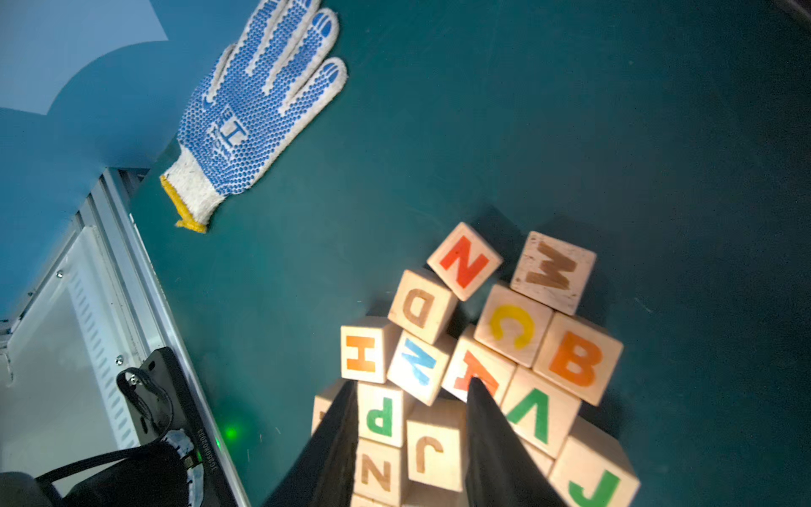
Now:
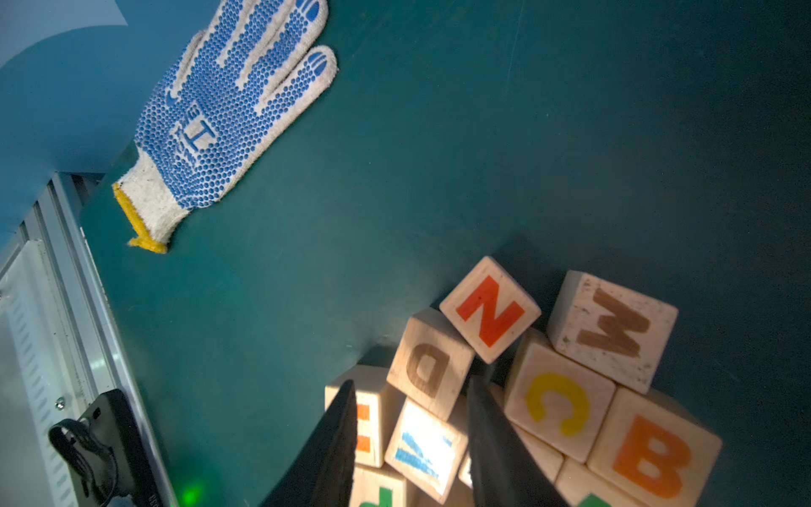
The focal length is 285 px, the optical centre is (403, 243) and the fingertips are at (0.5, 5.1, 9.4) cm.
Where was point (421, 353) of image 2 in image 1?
[413, 296]
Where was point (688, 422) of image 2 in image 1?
[601, 333]
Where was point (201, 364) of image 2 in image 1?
[237, 323]
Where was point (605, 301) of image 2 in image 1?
[546, 250]
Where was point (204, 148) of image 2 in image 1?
[237, 144]
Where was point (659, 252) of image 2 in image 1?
[596, 216]
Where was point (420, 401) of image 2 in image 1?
[413, 331]
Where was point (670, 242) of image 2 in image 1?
[604, 208]
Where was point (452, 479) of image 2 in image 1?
[437, 387]
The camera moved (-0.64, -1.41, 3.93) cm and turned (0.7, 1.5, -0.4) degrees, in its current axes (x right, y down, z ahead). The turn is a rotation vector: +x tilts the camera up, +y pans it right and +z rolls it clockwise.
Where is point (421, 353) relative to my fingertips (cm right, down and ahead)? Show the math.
Same point in image 1: (413, 296)
Lens distortion: small
With the camera's turn undone = (413, 296) rotated by (-0.7, -1.5, 0.4) degrees = (405, 300)
Disparity in y = 300 - 353 = -53 px
Pixels from centre = 300 - 243 = 57 px
Depth = (focal length * move down - pixels from centre * move ahead) / disparity = (285 * (-1.41) - 57 * 3.93) / (-53) = (-401.85 - 224.01) / (-53) = -625.86 / (-53) = 11.8 cm
Right of the camera: about 0.7 cm
Down from the camera: about 4.3 cm
Offset = (right, down, depth) - fingertips = (0.7, 4.3, 11.8) - (0.5, 5.1, 9.4) = (0.2, -0.8, 2.4) cm
Between the fingers? no
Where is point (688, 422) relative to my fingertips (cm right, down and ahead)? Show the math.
Same point in image 1: (601, 333)
Lens distortion: small
With the camera's turn undone = (601, 333) rotated by (-0.7, -1.5, 0.4) degrees = (590, 337)
Disparity in x = 590 - 688 = -98 px
Pixels from centre = 590 - 403 = 187 px
Depth = (focal length * move right - pixels from centre * move ahead) / disparity = (285 * (-0.64) - 187 * 3.93) / (-98) = (-182.4 - 734.91) / (-98) = -917.31 / (-98) = 9.4 cm
Right of the camera: about 9.4 cm
Down from the camera: about 5.5 cm
Offset = (right, down, depth) - fingertips = (9.4, 5.5, 9.4) - (0.5, 5.1, 9.4) = (8.9, 0.4, 0.0) cm
Between the fingers? no
